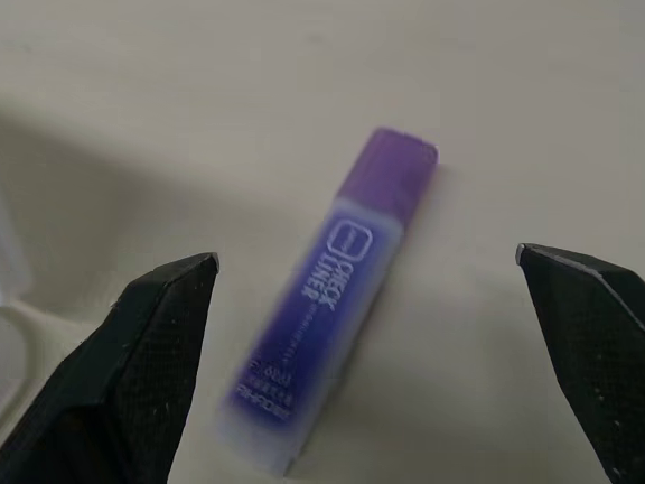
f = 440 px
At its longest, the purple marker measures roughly 111mm.
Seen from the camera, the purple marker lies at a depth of 122mm.
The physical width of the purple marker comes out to 23mm.
